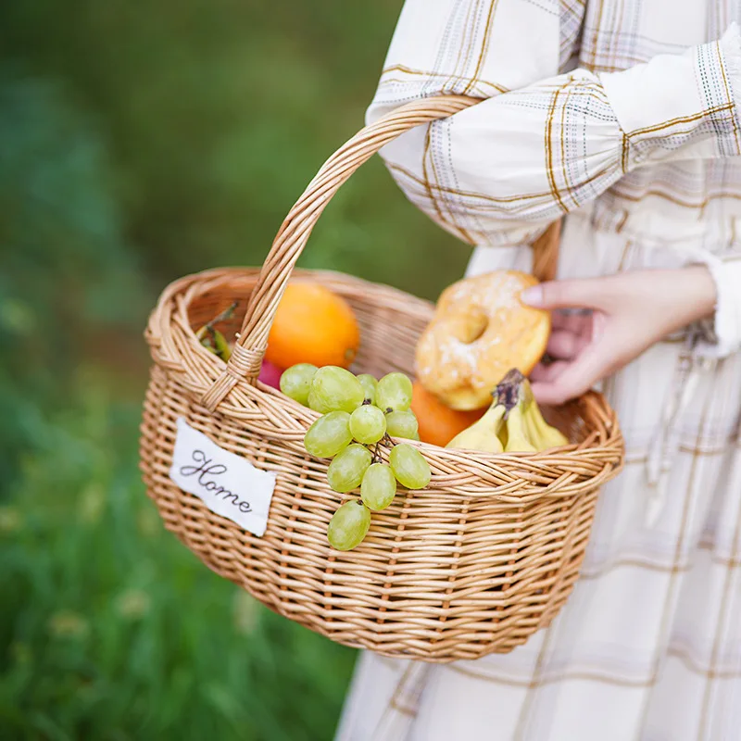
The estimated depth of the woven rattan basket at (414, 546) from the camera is 77.6 centimeters.
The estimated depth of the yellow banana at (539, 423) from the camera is 86.4 centimeters.
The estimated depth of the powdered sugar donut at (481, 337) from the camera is 89.6 centimeters.
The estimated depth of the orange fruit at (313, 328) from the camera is 92.3 centimeters.
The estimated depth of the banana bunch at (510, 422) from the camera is 84.0 centimeters.
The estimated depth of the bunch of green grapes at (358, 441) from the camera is 75.5 centimeters.
